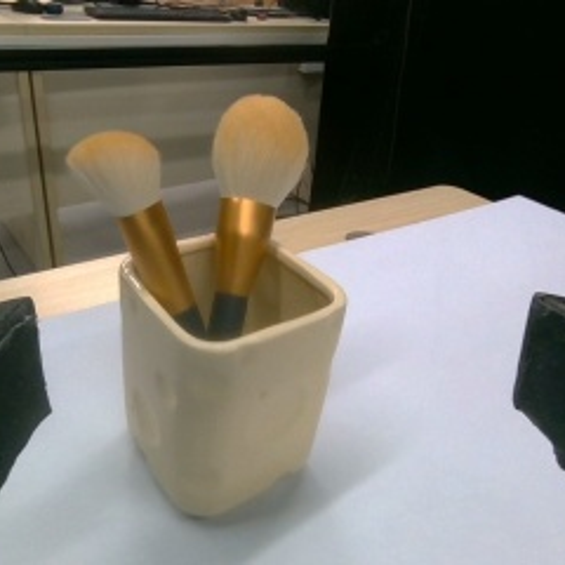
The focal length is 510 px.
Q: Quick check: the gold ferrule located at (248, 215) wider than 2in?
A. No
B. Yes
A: A
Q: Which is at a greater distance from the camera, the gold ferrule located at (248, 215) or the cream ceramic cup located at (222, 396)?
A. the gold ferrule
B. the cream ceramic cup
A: A
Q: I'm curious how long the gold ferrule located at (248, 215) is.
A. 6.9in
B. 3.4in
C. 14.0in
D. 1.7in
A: D
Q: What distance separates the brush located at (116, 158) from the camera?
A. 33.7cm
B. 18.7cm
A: B
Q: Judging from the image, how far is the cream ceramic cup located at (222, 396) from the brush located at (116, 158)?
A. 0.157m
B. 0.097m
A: B
